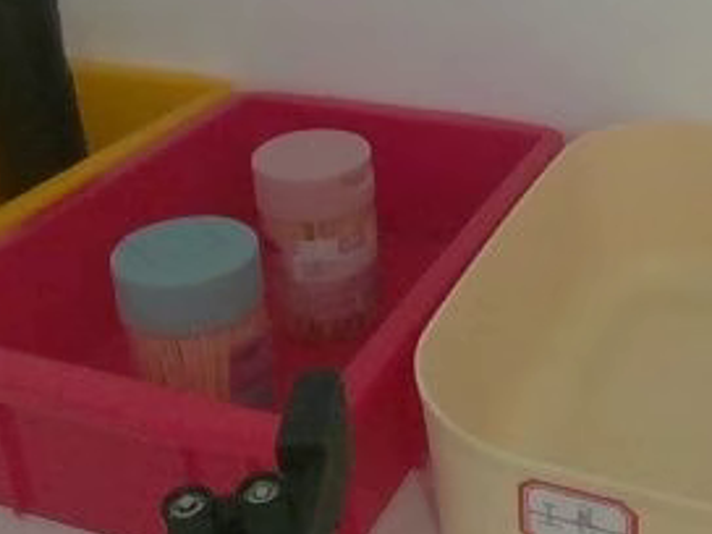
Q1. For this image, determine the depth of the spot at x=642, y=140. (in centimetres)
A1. 44.9 cm

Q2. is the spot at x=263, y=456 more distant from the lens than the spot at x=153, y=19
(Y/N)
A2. N

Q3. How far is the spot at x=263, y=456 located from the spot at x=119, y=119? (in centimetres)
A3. 33.6 cm

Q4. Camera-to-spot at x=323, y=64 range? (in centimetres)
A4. 52.9 cm

